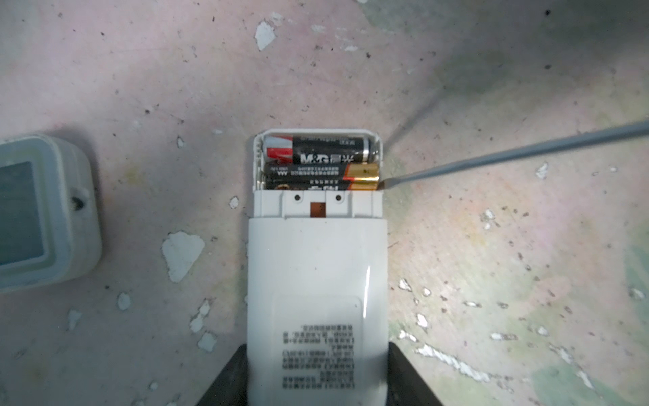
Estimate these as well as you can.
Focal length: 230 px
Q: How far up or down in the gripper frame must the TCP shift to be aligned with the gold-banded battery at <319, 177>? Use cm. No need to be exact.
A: It's 6 centimetres up.
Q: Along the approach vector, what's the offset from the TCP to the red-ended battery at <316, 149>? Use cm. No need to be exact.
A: About 3 centimetres along the axis.
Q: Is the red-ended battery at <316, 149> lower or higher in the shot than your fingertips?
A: The red-ended battery at <316, 149> is higher in the shot.
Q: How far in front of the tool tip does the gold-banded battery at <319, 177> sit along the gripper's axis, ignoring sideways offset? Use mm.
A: About 26 millimetres, forward only.
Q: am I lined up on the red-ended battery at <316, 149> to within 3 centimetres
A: no
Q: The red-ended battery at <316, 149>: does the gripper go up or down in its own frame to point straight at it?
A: Move the gripper up.
